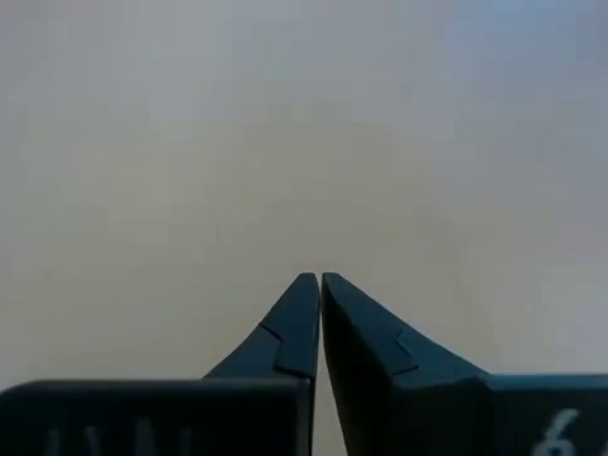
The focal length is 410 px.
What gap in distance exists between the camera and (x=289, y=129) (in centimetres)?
20.5

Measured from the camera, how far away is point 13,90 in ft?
0.686

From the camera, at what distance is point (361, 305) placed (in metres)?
0.086

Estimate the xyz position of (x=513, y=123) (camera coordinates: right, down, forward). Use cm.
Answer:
(10.7, -5.3, 21.4)

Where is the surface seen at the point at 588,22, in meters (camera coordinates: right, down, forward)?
(0.173, -0.125, 0.256)

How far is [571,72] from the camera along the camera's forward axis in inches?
9.21

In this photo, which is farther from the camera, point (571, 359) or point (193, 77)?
point (193, 77)

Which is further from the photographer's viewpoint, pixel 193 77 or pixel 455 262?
pixel 193 77

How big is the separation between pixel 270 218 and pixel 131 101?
9.9cm

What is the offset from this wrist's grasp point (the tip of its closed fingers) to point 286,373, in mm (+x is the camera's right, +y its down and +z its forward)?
(-10, 2, -49)

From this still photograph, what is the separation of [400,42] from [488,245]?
0.428 ft

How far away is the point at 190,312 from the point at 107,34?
6.85 inches

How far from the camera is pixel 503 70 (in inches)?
9.17

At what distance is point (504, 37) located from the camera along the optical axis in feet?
0.806

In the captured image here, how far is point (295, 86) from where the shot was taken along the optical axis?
220 mm

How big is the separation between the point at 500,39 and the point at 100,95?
0.744 ft

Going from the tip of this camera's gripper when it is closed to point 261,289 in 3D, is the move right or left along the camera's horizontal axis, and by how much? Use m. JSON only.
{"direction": "left", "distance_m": 0.025}

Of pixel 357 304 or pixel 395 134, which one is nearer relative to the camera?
pixel 357 304

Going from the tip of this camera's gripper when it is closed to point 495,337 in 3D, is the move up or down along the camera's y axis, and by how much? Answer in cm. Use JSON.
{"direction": "down", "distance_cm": 2.3}

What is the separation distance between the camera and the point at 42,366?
14.8 centimetres

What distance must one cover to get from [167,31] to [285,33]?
0.222 feet

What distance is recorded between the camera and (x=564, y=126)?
215 mm

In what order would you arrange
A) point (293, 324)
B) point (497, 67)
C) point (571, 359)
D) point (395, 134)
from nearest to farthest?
point (293, 324) → point (571, 359) → point (395, 134) → point (497, 67)

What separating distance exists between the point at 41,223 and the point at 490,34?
26.0 cm

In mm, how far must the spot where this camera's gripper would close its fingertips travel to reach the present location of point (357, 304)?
23

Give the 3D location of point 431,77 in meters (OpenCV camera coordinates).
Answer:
(0.069, -0.081, 0.227)

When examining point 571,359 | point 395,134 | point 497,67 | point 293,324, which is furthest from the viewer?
point 497,67
